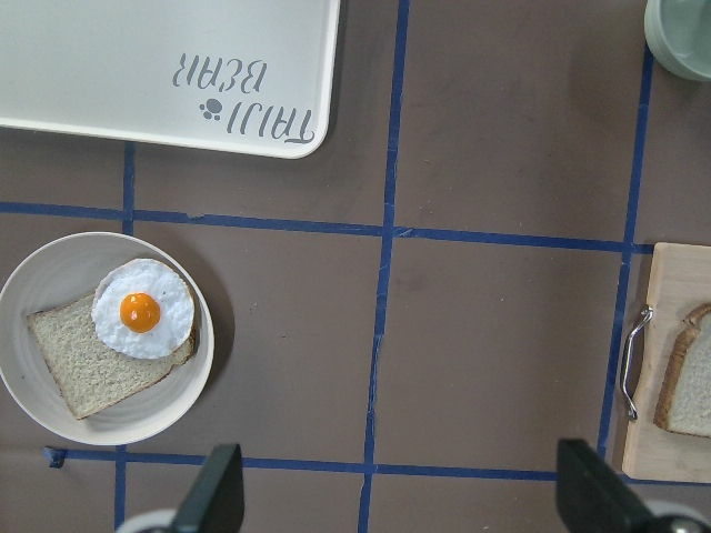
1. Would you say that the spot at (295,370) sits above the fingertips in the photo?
yes
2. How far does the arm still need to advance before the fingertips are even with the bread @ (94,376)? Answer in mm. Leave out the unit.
296
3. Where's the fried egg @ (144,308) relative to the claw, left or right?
left
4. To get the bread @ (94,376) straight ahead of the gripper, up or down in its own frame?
down
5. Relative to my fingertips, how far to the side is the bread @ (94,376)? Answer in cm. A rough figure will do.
left 25
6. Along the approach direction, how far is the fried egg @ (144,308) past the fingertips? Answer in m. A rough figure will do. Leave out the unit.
0.29
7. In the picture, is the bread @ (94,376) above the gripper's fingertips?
yes
